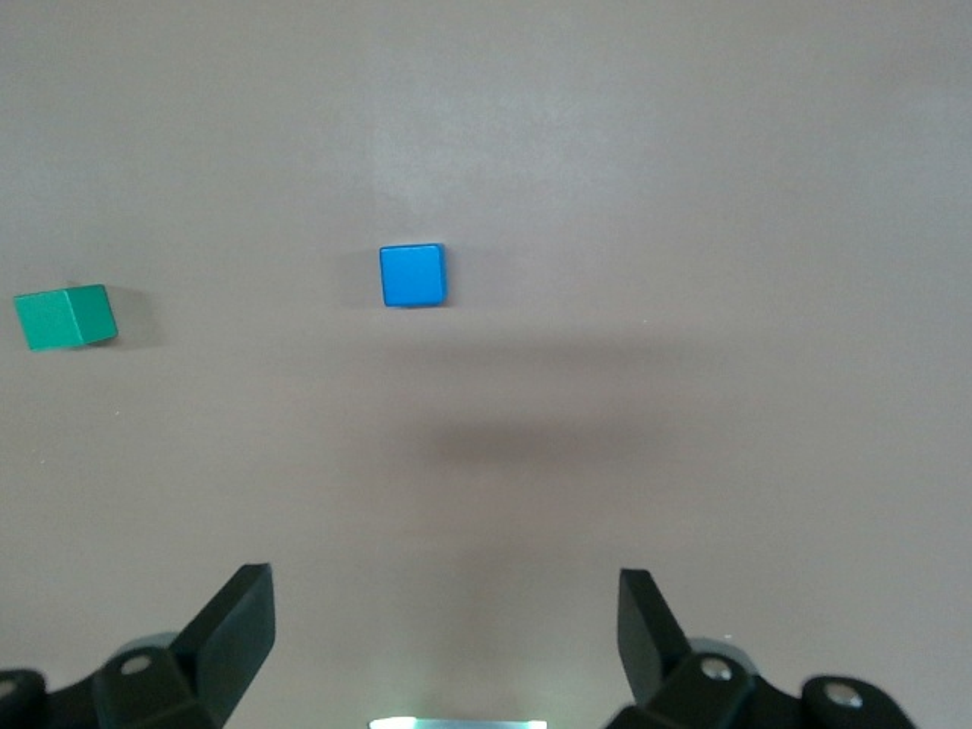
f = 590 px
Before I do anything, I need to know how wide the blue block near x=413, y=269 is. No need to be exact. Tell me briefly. A gripper closing on the blue block near x=413, y=269 needs an opening of about 0.06 meters.
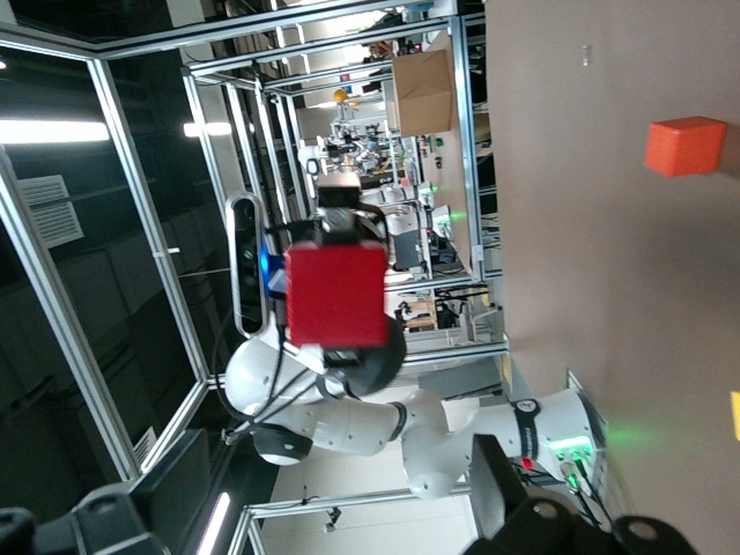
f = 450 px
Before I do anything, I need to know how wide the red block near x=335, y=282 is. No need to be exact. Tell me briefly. A gripper closing on the red block near x=335, y=282 needs an opening of about 0.06 meters.
